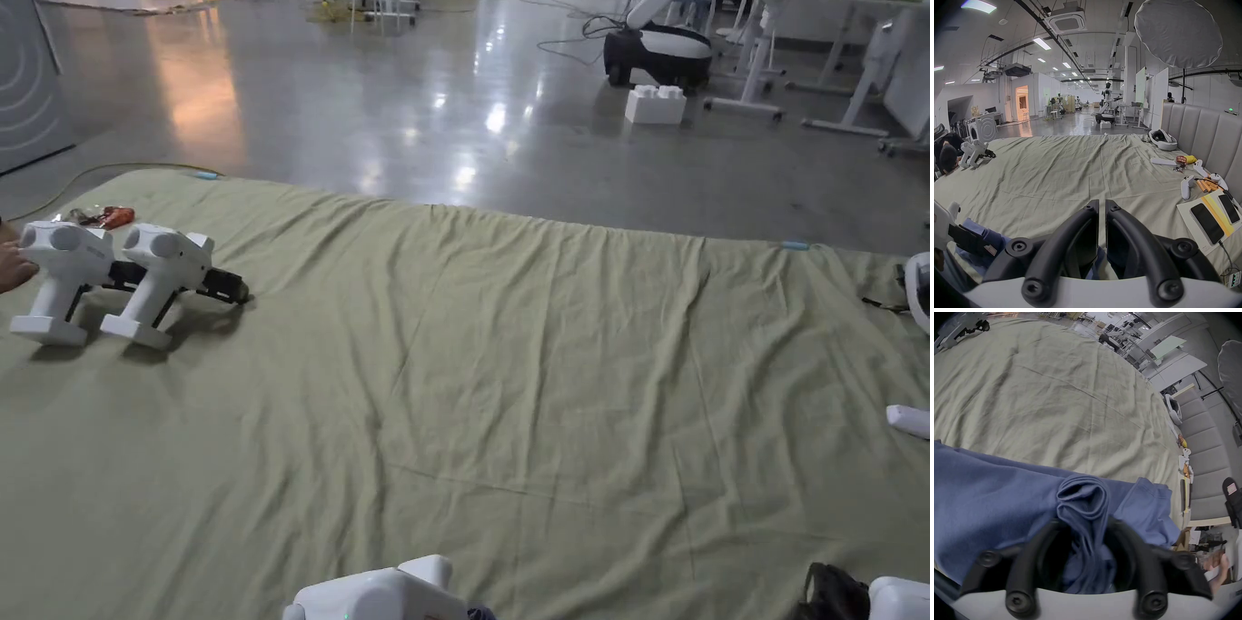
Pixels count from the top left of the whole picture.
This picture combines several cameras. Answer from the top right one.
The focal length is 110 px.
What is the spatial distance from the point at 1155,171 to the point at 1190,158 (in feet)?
0.99

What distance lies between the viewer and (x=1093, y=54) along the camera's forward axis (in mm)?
5296

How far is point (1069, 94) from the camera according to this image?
6.55 meters

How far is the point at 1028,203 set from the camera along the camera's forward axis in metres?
0.34

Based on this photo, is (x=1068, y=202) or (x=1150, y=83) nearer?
(x=1068, y=202)

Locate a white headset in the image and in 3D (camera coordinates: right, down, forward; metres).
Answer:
(1163, 141), at (0.527, -0.092, 0.684)

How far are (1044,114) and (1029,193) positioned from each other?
7016mm

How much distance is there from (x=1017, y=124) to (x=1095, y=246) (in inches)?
261.38

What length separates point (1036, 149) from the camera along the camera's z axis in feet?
2.48

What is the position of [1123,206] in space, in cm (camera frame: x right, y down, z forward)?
(10.8, 16.5, 31.9)

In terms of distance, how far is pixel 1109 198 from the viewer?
360 millimetres

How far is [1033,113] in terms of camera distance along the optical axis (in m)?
6.37

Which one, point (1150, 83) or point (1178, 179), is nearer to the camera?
point (1178, 179)

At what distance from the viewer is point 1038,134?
3438 mm

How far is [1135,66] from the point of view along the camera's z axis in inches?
167.62

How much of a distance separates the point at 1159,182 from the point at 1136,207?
17.8 cm

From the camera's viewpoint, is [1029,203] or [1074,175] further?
[1074,175]

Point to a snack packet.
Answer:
(1185, 159)

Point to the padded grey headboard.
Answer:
(1221, 141)

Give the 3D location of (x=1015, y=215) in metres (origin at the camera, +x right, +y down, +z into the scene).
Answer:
(-0.238, 0.191, 0.283)
